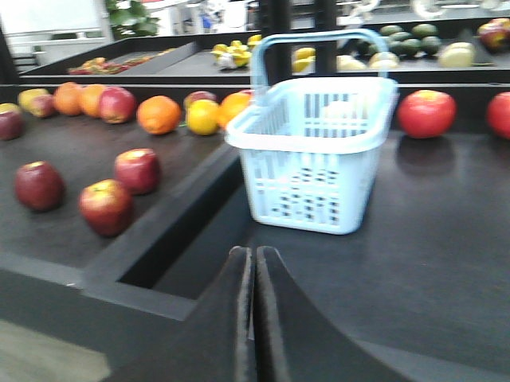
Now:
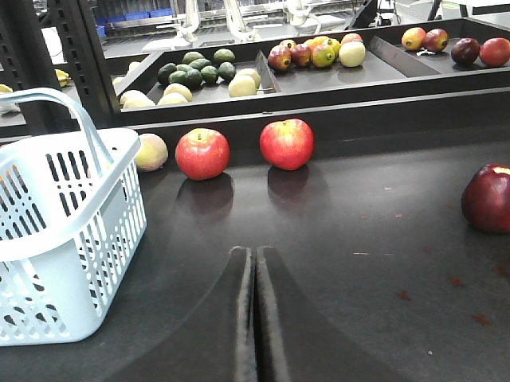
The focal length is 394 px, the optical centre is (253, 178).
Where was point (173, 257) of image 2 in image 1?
[406, 194]
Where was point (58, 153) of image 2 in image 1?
[316, 94]
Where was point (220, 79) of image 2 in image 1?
[420, 53]
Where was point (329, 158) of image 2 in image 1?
out of view
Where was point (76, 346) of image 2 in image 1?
[338, 238]
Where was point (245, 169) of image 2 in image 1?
[464, 135]
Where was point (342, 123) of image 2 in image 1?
out of view
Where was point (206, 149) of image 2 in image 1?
[434, 109]
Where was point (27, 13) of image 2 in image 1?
out of view
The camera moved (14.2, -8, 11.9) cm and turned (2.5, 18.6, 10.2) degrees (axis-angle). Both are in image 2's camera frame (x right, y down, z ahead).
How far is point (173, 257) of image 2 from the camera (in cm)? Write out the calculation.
Match in image 1: (406, 194)
Lens distortion: small
With the camera's turn undone = (406, 194) rotated by (-2.5, -18.6, -10.2) degrees = (274, 195)
Parallax in x = 274 − 173 = 101 px
Pixels from centre = 274 − 253 = 21 px
Depth = (focal length × move right − pixels from centre × move ahead) ÷ parallax = (394 × 14.2 − 21 × 11.9) ÷ 101 = (5594.8 − 249.9) ÷ 101 = 5344.9 ÷ 101 = 52.9 cm
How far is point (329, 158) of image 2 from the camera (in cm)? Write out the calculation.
Match in image 1: out of view, so can't triangulate
Estimated depth ≈ 75.4 cm
